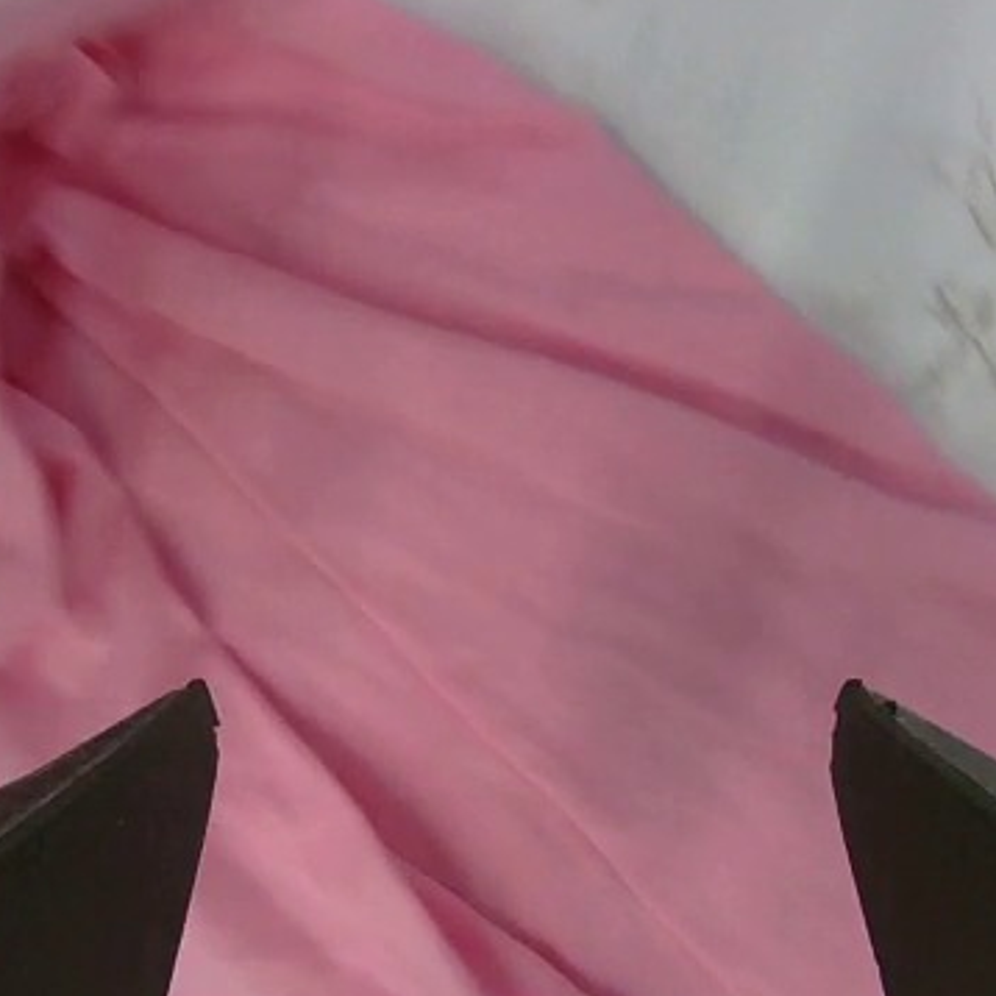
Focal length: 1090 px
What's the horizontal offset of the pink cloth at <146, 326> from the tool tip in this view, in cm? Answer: From here, 9.3 centimetres left.
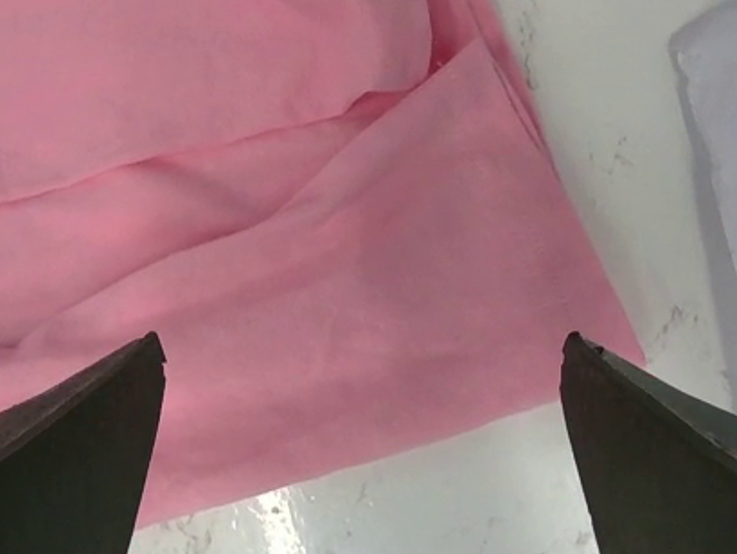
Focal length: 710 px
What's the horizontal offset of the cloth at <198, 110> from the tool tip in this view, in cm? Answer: From here, 6.0 centimetres left.
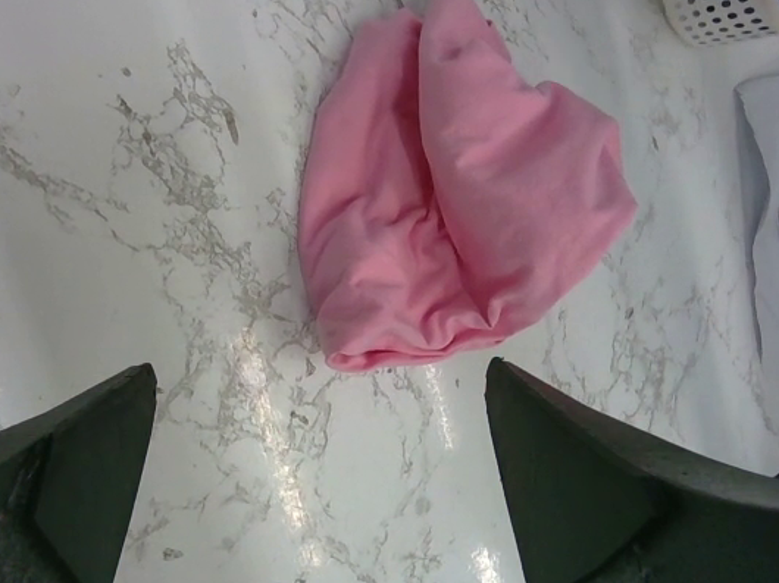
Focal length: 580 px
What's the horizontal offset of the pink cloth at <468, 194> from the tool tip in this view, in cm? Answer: From here, 8.0 centimetres right.
